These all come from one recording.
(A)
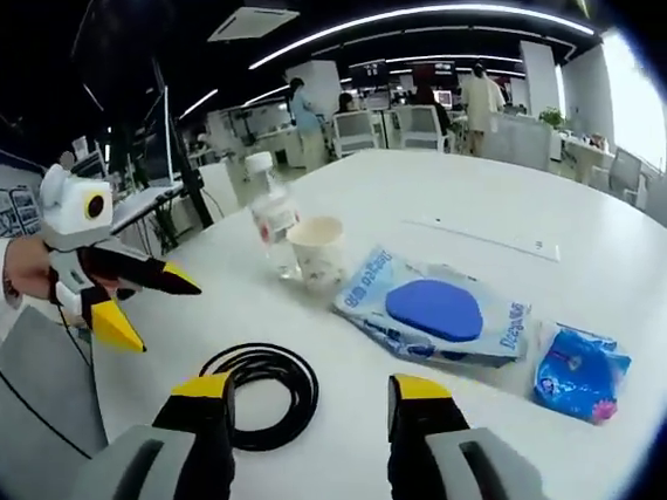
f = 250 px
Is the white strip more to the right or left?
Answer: left
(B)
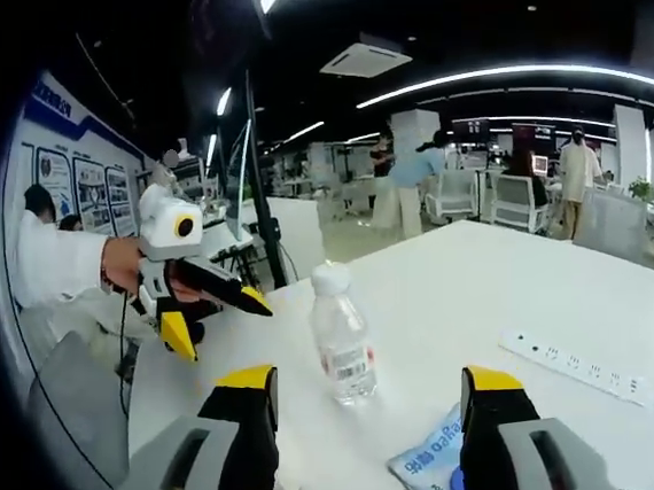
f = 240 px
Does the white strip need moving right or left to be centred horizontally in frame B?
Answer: left
